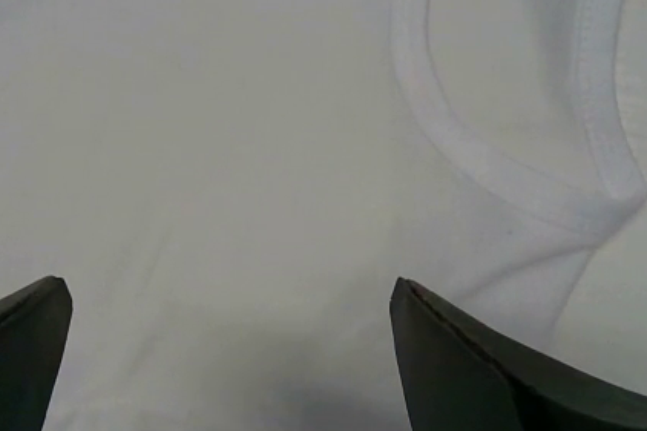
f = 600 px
If I nudge the gripper to the left, will it move away from the collar at (485, 148)?
1) Yes
2) No
Answer: 1
Would moving the gripper ahead by 60 mm leave its fingertips short of the collar at (485, 148)?
1) No
2) Yes
Answer: 2
